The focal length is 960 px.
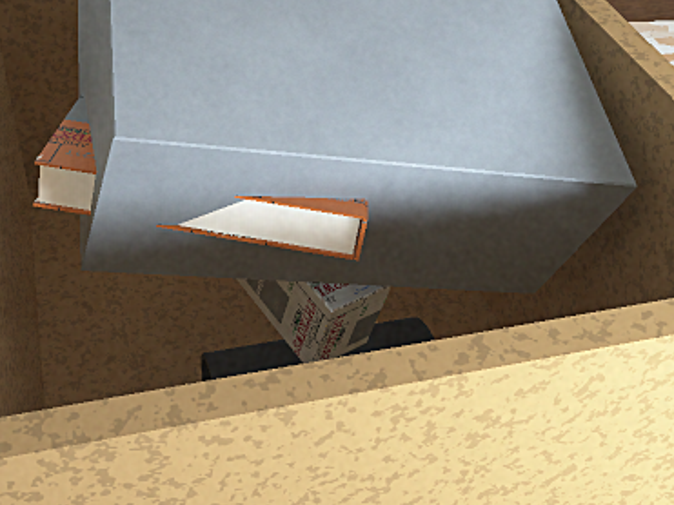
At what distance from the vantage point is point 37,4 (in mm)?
570

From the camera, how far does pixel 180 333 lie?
57.2 centimetres

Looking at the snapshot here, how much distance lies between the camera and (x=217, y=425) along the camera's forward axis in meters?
0.265

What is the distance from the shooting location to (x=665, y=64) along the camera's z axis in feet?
1.348

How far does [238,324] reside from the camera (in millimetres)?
581

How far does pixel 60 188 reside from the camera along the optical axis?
14.15 inches

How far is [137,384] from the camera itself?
1.779 ft

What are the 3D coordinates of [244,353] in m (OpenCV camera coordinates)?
(-0.046, 0.050, 0.471)

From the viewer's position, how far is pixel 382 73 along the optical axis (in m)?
0.383

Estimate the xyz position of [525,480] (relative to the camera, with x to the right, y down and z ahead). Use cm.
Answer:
(6.3, 7.6, 33.3)

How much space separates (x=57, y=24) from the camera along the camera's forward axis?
1.912ft

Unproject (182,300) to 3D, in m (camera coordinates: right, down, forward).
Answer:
(-0.096, 0.030, 0.592)
